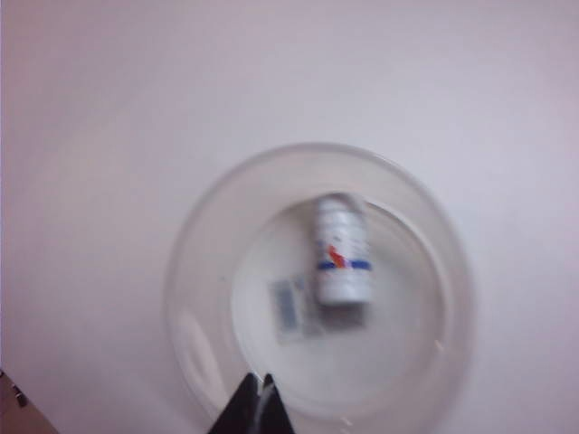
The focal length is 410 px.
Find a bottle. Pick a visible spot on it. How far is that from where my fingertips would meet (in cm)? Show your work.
Where the fingertips would meet: pixel (256, 375), depth ≈ 9.6 cm
Bottle: pixel (345, 267), depth ≈ 23.3 cm
Ahead = object depth − fingertip depth = 23.3 − 9.6 = 13.7 cm
Right of the fingertips ≈ 3.7 cm
Down from the fingertips ≈ -0.8 cm
Distance = √(ahead² + right² + down²) = √(13.7² + 3.7² + (-0.8)²) = 14.2 cm
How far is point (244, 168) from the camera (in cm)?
30.8
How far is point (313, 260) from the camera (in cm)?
27.6
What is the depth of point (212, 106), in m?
0.331
